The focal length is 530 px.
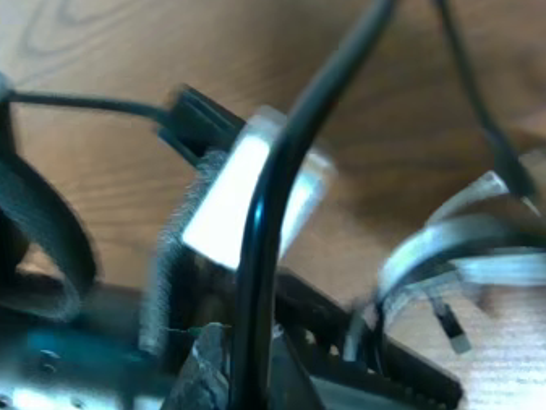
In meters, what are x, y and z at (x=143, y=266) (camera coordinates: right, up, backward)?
(-0.109, -0.051, -0.433)

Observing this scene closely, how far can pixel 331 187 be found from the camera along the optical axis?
12.44 inches

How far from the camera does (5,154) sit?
0.454ft

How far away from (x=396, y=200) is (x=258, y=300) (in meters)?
0.220

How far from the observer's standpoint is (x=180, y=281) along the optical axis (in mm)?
159

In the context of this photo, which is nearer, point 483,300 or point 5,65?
point 483,300

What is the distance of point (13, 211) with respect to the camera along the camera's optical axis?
0.459ft

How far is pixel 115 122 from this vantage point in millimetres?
453

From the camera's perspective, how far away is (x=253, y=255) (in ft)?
0.273

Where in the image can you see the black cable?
(341, 73)

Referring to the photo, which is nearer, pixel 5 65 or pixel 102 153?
pixel 102 153

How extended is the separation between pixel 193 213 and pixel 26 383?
76mm

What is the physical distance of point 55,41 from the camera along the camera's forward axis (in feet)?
1.698

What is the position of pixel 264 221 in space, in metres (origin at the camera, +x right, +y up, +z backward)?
(-0.001, -0.002, -0.084)

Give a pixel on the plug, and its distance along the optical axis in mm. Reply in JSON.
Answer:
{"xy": [454, 326], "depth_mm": 274}

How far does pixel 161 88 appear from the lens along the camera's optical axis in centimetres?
41.3

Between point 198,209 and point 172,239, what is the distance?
0.040 ft

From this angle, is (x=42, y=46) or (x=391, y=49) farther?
(x=42, y=46)

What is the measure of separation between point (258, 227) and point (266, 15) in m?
0.289
